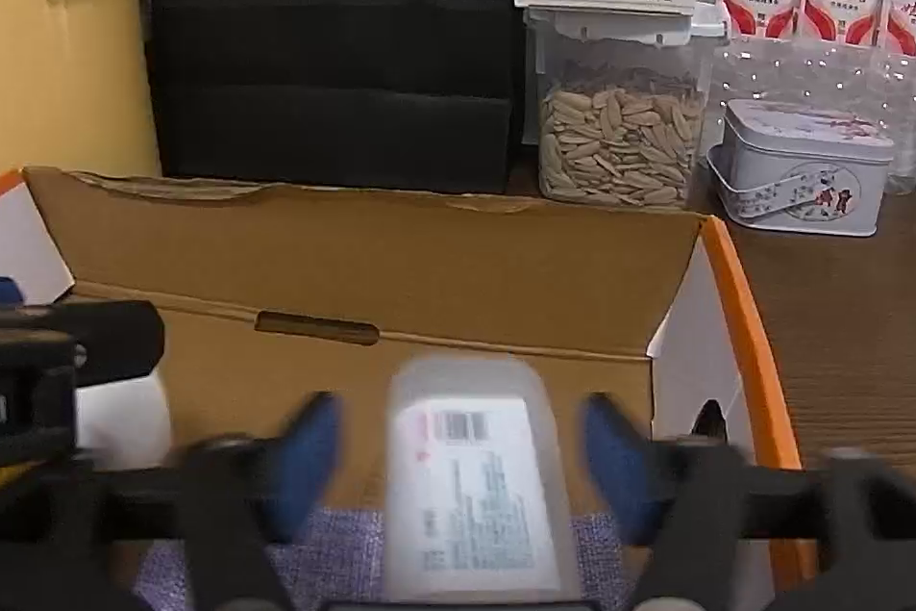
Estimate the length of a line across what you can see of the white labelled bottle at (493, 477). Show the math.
Physical size: about 4.0 cm
Edges: (384, 477), (563, 477)
Size in the image = 563 - 384 = 179 px
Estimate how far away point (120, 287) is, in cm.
33.3
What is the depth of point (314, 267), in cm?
30.5
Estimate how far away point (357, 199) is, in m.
0.29
